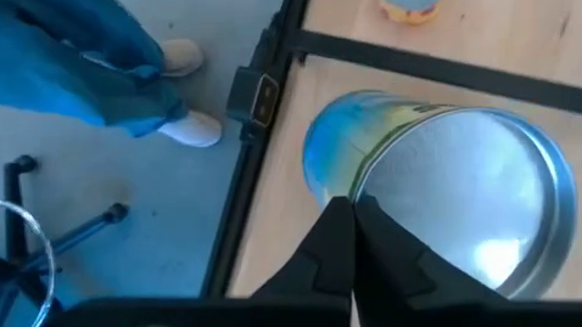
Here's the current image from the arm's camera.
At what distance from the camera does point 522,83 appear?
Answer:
18.6cm.
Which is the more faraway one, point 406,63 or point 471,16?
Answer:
Point 471,16.
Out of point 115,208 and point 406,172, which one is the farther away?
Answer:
Point 115,208.
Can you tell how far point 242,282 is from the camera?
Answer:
38.8cm.
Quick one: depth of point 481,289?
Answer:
5.9cm.
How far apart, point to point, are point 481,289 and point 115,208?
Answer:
133.1cm.
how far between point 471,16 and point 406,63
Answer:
20.2cm.
